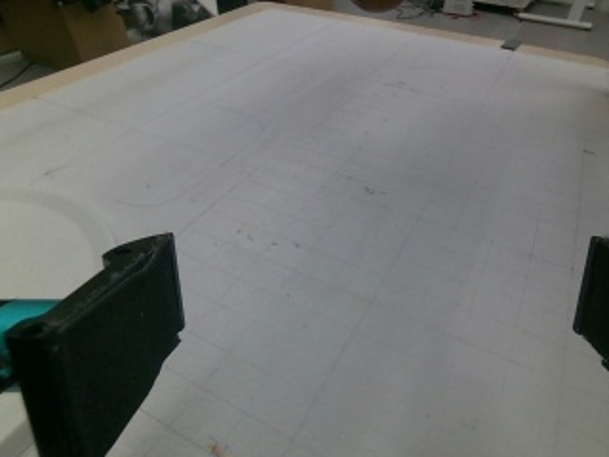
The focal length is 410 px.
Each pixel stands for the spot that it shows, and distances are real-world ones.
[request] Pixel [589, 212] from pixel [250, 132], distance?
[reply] 27.5 cm
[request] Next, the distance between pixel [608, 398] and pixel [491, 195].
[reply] 15.9 cm
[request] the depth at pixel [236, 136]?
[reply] 36.2 cm
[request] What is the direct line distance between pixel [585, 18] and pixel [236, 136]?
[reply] 386.6 cm
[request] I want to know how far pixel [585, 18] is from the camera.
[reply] 306.4 cm
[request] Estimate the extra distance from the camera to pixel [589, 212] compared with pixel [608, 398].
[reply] 10.6 cm
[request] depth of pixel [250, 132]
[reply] 36.6 cm
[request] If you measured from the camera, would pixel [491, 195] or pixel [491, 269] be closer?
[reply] Pixel [491, 269]
